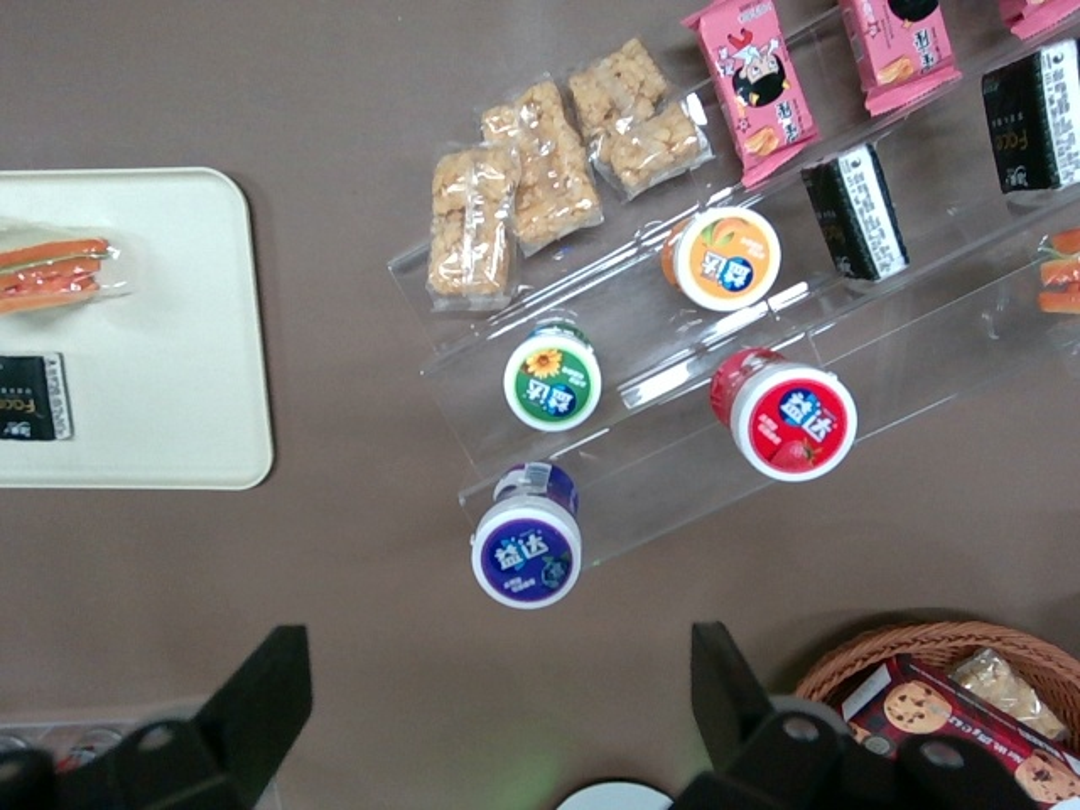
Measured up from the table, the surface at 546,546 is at 0.232m.
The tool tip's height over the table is 0.388m.
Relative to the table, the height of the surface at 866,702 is 0.073m.
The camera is 0.527m above the table.
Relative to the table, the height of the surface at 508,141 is 0.035m.
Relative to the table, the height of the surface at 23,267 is 0.061m.
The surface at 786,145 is 0.057m above the table.
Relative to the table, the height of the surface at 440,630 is 0.000m.
